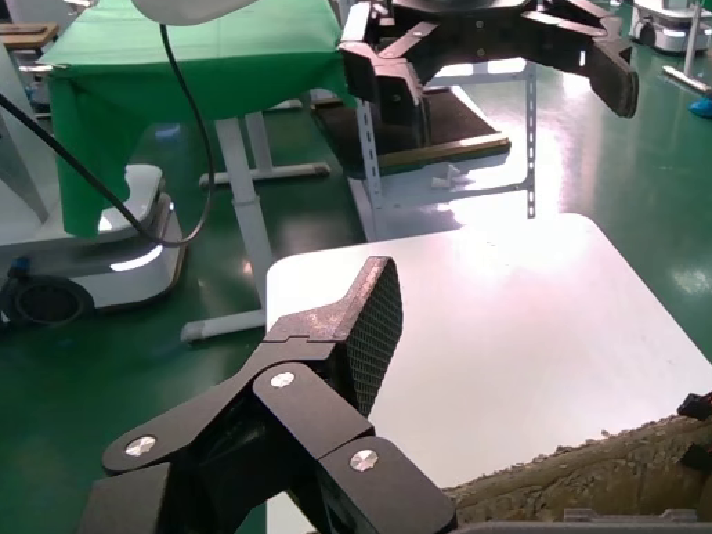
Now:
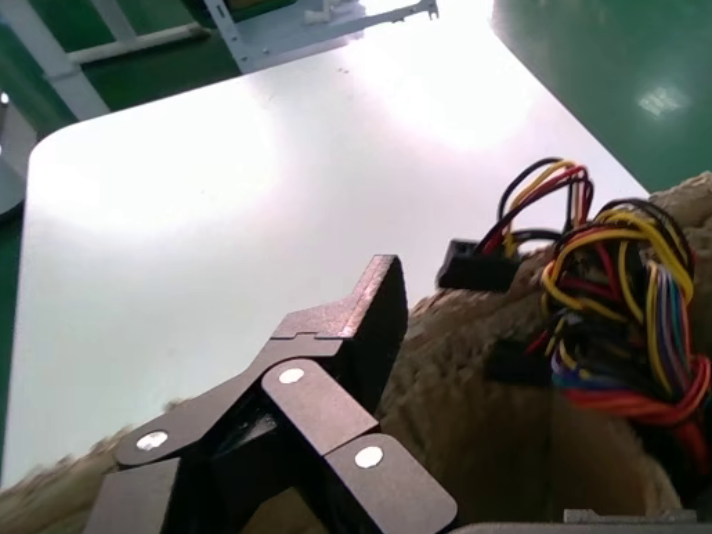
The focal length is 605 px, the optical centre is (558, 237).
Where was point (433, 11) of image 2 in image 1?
[531, 191]
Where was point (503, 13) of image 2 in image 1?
[575, 188]
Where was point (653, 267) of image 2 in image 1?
out of view
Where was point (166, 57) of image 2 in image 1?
[291, 187]
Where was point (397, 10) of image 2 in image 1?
[504, 186]
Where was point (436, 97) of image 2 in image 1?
[562, 275]
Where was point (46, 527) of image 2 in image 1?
[518, 493]
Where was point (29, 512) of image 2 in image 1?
[514, 485]
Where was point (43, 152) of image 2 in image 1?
[277, 275]
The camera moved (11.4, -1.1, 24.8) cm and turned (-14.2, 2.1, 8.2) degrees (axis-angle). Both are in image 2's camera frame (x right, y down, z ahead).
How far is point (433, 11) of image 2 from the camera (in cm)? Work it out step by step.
Same point in image 1: (531, 191)
Lens distortion: small
Without the rotation = (531, 191) rotated by (14.2, -2.1, -8.2) degrees = (489, 41)
Disparity in x = 489 - 433 = 56 px
Pixels from centre = 489 - 558 = -69 px
Depth = (focal length * move right - pixels from centre * move ahead) / disparity = (605 * 11.4 - (-69) * 24.8) / 56 = (6897 - (-1711.2)) / 56 = 8608.2 / 56 = 153.7 cm
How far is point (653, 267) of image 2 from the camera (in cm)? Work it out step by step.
Same point in image 1: out of view, so can't triangulate
Depth: about 19.1 cm
